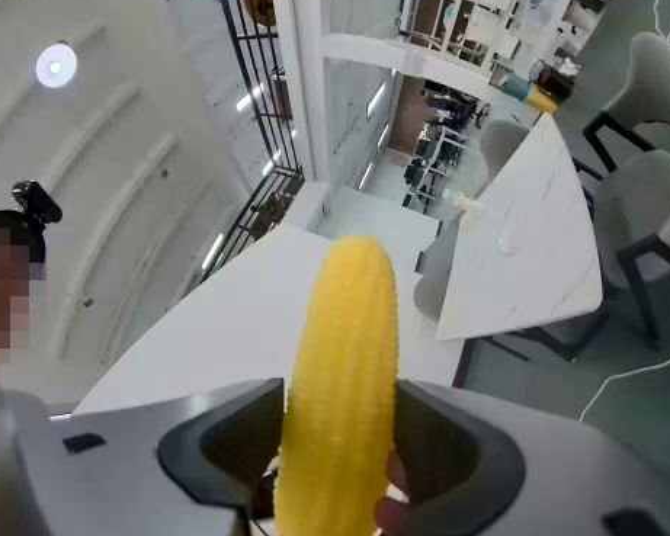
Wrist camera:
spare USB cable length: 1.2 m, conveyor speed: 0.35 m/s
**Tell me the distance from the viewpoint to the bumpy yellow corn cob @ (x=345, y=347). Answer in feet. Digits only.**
0.3

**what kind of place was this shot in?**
indoor room with tables and grey chairs

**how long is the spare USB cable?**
The spare USB cable is 1.2 m long.

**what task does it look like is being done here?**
The gripper appears to be picking up or being handed an ear of corn.

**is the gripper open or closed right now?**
The jaws are partly open, with an object between them.

